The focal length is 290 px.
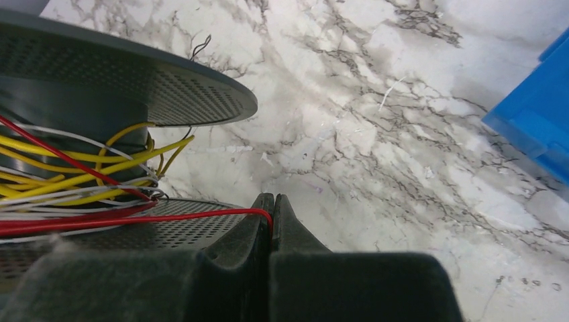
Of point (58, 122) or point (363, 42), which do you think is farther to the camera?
point (363, 42)

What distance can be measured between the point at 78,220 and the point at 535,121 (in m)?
0.261

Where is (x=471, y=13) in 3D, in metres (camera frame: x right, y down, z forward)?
(0.167, -0.135, 0.259)

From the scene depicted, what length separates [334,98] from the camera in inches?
11.58

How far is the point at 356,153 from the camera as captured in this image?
28.0 centimetres

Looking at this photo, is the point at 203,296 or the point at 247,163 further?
the point at 247,163

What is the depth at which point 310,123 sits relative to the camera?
0.300 metres

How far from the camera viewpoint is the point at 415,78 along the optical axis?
269 mm

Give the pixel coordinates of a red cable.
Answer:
(168,216)

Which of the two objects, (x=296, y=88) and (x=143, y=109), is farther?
(x=296, y=88)

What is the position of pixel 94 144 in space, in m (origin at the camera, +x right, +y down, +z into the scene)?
(-0.081, -0.008, 0.122)

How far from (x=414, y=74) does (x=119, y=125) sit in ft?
0.815

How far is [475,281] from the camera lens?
23.5cm

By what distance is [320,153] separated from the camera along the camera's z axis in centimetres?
29.2

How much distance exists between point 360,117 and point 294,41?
0.113 meters

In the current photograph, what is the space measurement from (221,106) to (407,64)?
20.6 cm

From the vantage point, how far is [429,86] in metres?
0.264

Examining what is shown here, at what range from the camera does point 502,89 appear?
9.60 inches
